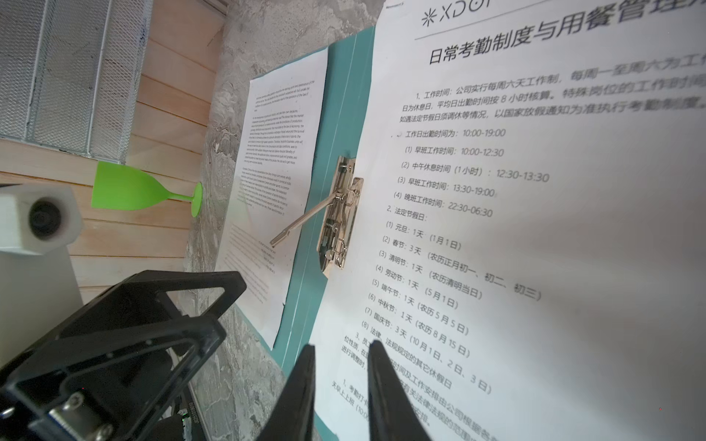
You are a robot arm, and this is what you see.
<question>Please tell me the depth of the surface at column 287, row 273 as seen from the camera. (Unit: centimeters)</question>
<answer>It's 25.6 centimeters away.</answer>
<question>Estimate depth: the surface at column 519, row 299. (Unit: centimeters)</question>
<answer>11.4 centimeters or so.</answer>
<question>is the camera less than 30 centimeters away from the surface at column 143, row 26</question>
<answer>No</answer>
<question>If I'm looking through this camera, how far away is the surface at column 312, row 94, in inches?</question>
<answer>Maybe 10.3 inches.</answer>
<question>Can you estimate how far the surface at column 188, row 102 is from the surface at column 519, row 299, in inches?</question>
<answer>About 28.0 inches.</answer>
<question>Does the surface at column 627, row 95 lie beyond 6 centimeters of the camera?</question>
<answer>Yes</answer>
